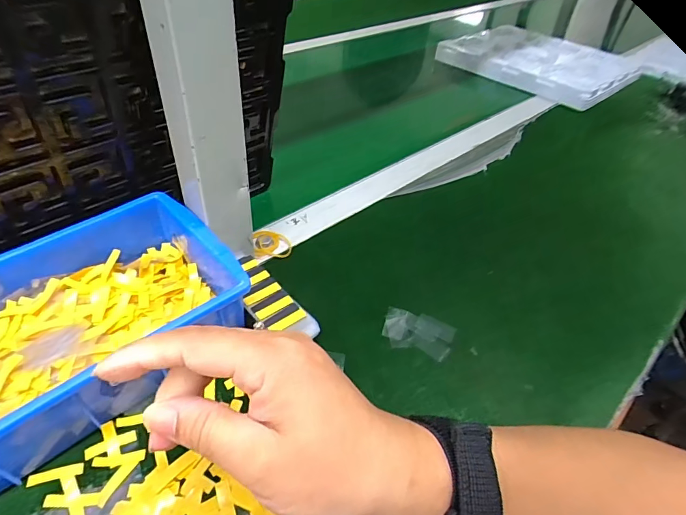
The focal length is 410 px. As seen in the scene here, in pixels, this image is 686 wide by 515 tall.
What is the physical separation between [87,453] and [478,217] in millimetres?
392

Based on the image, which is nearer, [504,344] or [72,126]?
[72,126]

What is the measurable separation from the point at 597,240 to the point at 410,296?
0.188m

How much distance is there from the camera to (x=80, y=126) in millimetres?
281

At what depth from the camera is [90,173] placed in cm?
31.0

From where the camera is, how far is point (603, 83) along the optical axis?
708 mm

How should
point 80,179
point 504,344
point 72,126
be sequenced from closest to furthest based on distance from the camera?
point 72,126
point 80,179
point 504,344

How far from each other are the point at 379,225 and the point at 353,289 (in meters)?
0.093

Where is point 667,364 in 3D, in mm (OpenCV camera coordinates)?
(647, 213, 824)

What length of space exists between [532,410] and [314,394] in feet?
0.702

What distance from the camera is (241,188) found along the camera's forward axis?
1.062 ft

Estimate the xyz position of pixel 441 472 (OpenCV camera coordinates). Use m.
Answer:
(0.041, 0.089, 0.171)

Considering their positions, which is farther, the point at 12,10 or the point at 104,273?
the point at 104,273

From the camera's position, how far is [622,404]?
0.305m

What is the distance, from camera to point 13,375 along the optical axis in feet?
0.855

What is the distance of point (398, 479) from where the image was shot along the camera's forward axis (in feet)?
0.533

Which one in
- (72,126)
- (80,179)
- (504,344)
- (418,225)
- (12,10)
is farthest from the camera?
(418,225)

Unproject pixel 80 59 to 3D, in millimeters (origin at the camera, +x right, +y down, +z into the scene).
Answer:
(-161, -121, 253)

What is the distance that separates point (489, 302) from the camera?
1.236 feet

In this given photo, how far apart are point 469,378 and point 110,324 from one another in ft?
0.881

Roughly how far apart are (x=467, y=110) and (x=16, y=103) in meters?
0.646

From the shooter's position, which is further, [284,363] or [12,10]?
[12,10]

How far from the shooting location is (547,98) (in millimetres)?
718
